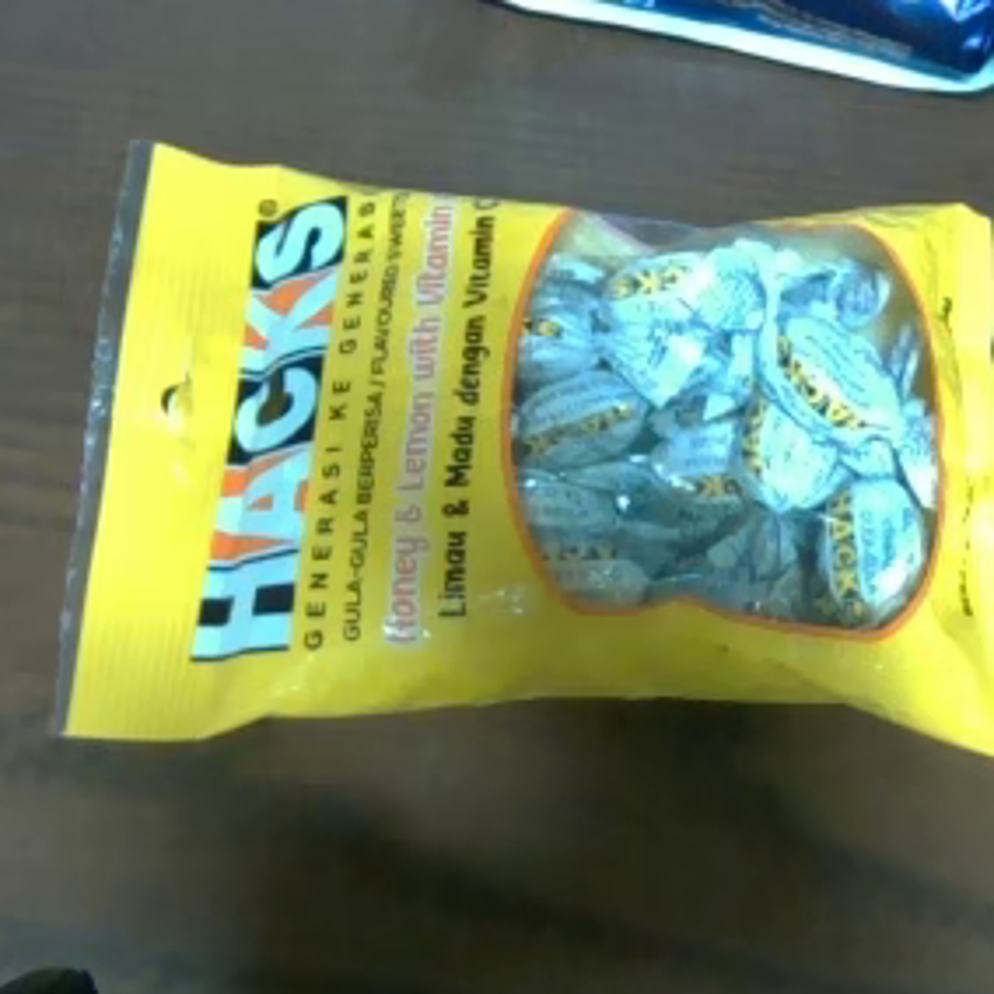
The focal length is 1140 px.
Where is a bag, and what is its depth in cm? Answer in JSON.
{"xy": [526, 453], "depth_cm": 18.6}
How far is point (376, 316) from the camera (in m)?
0.20
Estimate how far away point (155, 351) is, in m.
0.20
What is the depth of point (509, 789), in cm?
20.1
